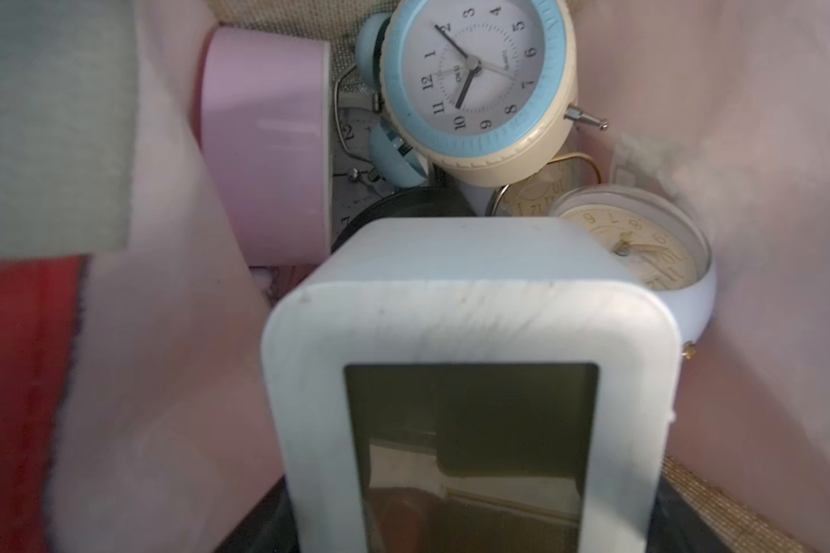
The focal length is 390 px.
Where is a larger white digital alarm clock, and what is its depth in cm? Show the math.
Pixel: (472, 354)
Endpoints: (273, 416), (671, 416)
Apparent size = 671 - 273 = 398 px
True size ≈ 6.7 cm
Distance = focal length · true size / apparent size = 390 · 6.7 / 398 = 6.6 cm
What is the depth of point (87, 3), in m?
0.063
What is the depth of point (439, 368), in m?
0.064
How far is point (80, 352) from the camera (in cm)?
6.5
